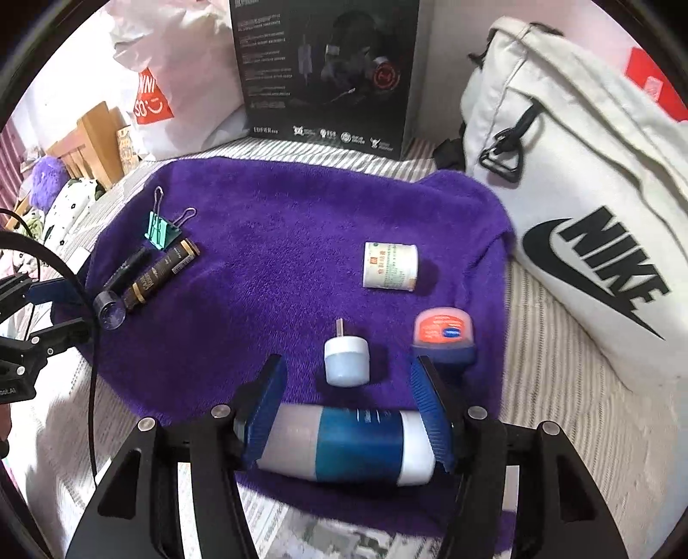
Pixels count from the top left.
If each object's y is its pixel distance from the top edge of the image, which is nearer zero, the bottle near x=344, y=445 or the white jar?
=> the white jar
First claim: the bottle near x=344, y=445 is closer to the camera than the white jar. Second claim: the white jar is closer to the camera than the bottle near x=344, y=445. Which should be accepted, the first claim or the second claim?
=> the first claim
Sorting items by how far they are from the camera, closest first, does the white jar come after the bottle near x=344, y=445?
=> yes
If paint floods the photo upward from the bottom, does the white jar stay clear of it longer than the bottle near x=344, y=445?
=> yes
